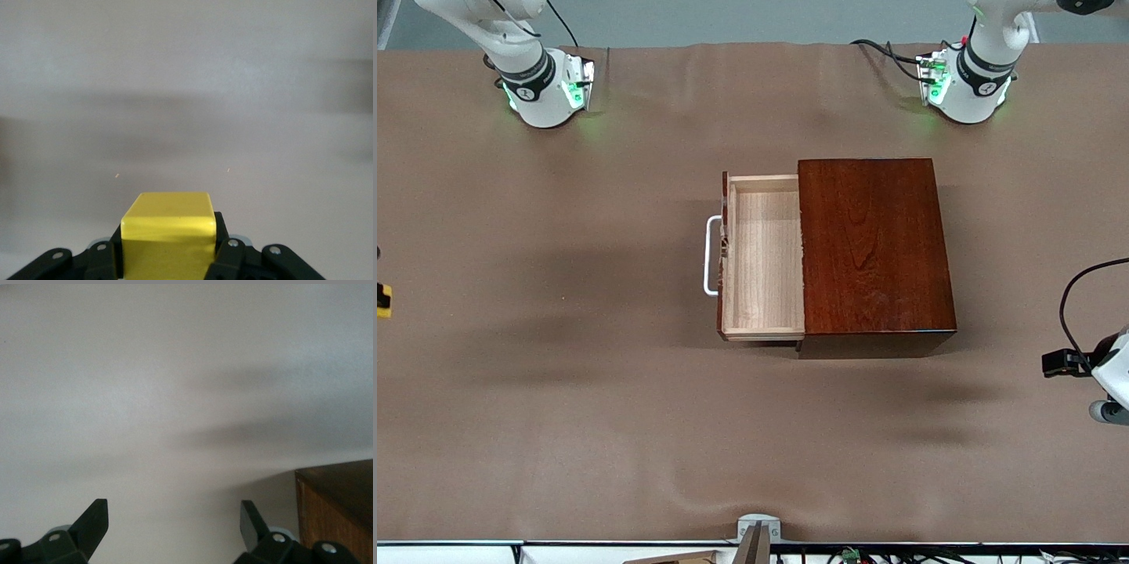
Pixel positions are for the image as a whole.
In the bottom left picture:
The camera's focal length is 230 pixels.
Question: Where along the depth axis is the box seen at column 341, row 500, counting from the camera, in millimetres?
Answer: Maybe 271 millimetres.

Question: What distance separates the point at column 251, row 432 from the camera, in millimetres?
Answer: Its depth is about 371 millimetres.

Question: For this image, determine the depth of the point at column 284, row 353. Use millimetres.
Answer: Roughly 350 millimetres.

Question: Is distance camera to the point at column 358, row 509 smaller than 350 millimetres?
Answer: yep

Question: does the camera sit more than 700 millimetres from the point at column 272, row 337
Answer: nope

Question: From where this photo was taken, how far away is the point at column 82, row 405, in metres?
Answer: 0.373 metres.

